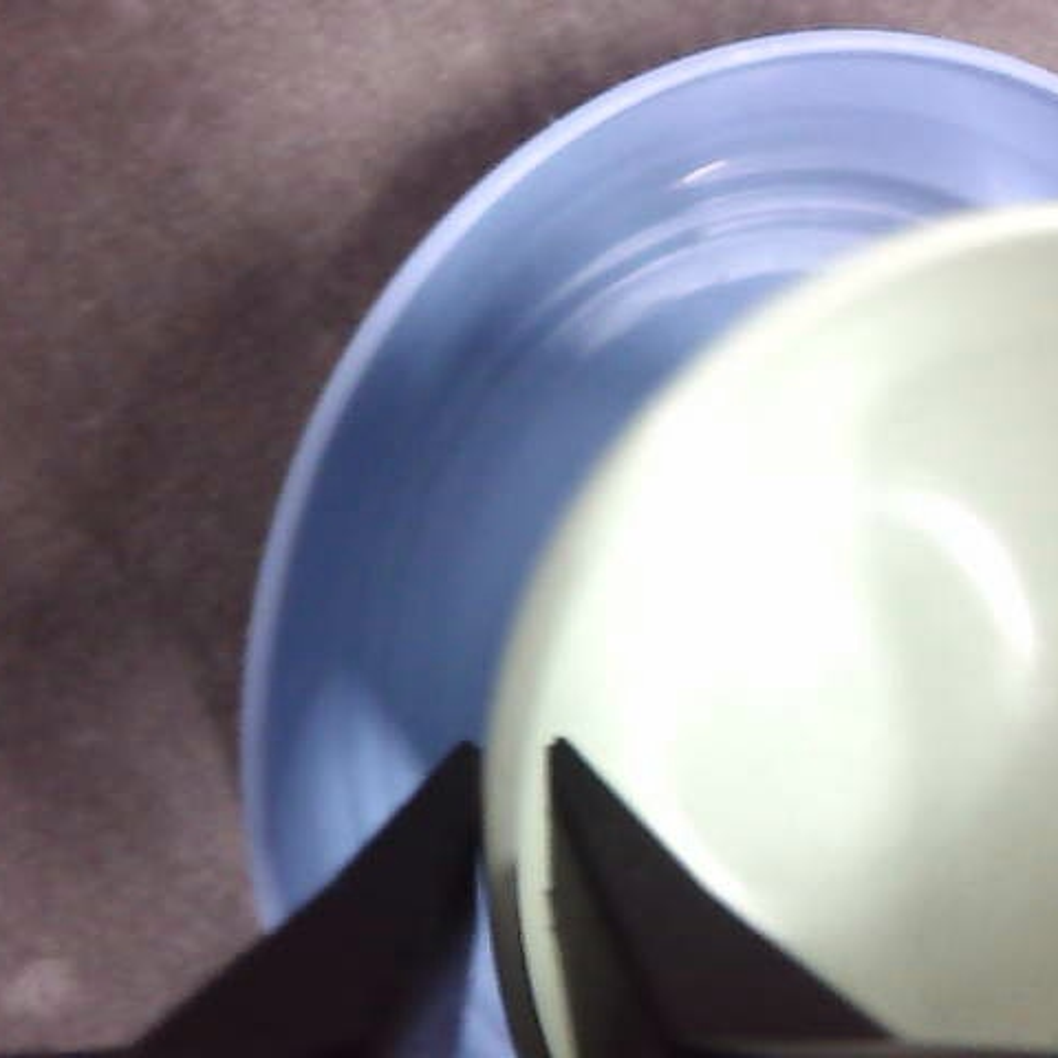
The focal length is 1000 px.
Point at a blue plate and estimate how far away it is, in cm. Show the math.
Position in the image: (752, 159)
Edges: (250, 648), (1016, 62)
Span in the image = sqrt((1016 - 250)^2 + (648 - 62)^2) = 964 px
Actual span: about 14.3 cm
Distance = focal length * actual span / span in the image = 1000 * 14.3 / 964 = 14.8 cm
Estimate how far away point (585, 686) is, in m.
0.129
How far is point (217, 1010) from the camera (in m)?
0.071
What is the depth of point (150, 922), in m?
0.146
